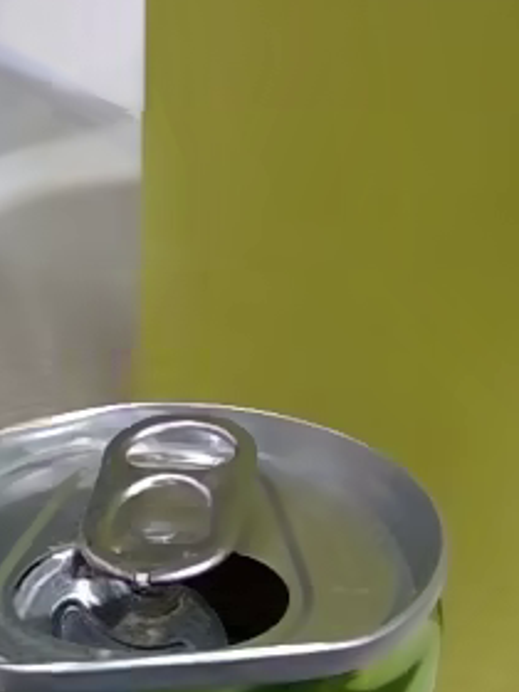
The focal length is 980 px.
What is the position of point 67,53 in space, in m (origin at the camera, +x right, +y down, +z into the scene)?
(-0.084, -0.127, 0.430)

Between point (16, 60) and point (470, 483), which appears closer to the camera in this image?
point (470, 483)

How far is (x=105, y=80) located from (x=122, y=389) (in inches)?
7.18

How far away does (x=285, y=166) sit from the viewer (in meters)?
0.145

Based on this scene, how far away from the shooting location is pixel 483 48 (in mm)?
116

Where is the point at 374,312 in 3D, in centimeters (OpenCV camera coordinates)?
(1.7, -0.5, 14.7)

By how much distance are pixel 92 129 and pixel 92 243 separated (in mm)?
72

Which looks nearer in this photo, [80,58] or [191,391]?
[191,391]

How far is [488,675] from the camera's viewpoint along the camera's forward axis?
7.78 inches

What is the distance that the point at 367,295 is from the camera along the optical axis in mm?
146

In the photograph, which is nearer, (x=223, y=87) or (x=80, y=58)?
(x=223, y=87)

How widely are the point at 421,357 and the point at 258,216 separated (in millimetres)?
33

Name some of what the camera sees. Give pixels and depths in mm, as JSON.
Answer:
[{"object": "green bin", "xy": [465, 129], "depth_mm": 123}]

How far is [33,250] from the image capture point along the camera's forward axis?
0.329m

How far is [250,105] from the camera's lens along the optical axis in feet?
0.474

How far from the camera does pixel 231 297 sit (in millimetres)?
168

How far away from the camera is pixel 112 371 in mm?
294
